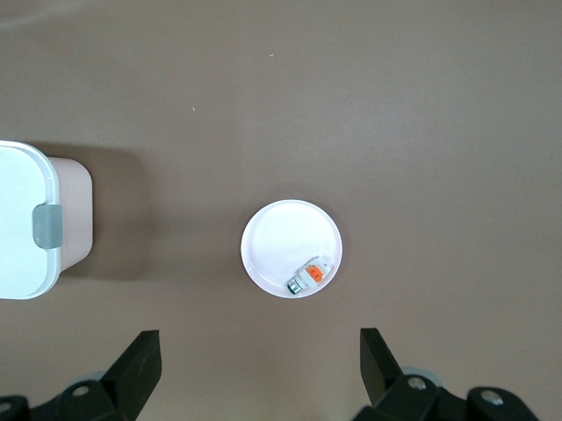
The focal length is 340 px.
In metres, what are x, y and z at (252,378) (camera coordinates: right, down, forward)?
(-0.061, 0.334, 0.677)

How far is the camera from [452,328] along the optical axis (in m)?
0.64

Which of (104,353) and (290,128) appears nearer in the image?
(290,128)

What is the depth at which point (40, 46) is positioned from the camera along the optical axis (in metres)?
0.61

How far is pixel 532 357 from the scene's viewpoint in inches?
25.32

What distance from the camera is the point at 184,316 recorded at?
666mm

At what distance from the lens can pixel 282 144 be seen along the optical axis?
61.4 cm

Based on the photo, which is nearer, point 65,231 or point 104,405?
point 104,405

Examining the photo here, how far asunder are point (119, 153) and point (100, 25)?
0.23m

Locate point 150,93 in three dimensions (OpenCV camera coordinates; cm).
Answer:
(-24.0, -21.5, 61.3)

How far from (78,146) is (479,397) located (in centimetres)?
71.5

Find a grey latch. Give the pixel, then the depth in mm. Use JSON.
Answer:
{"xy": [49, 226], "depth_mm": 481}

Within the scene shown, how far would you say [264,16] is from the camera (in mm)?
586

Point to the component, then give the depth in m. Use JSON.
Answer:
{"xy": [311, 277], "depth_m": 0.614}

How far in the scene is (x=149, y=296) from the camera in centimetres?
66.4

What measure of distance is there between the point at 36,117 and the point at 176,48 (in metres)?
0.29

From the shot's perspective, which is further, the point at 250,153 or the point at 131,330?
the point at 131,330

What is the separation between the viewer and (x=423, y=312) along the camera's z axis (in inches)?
25.27

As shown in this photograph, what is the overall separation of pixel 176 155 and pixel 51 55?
0.952ft
